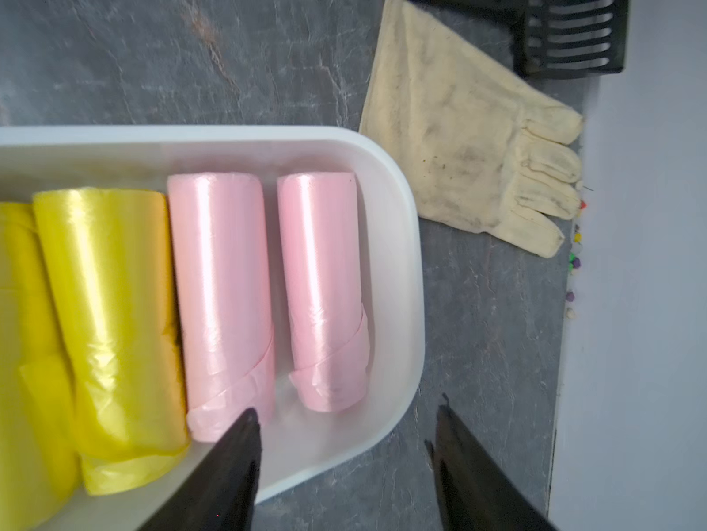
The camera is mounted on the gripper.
1. If this photo were flipped vertically, would the pink roll @ column 214, row 202 appear on the right or left side of the gripper?
Left
2. Counting pixel columns from the left edge, does the yellow roll @ column 102, row 229 sit in a lower-numbered column than the pink roll @ column 214, row 202?
Yes
